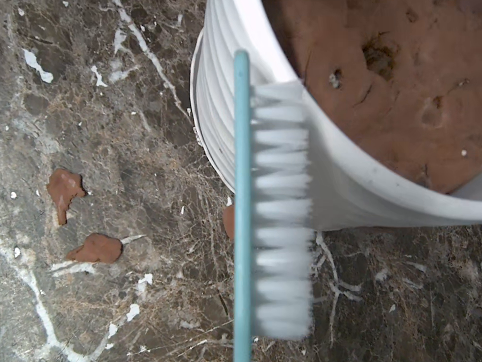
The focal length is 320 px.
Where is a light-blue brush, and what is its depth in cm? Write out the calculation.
Position in the image: (275, 237)
Edges: (234, 248), (309, 248)
Span in pixels = 309 - 234 = 75 px
Real span ≈ 2.0 cm
Depth = focal length × real span / span in pixels = 320 × 2.0 / 75 = 8.5 cm
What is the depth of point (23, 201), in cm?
24.3
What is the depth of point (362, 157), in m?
0.102
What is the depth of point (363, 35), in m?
0.154
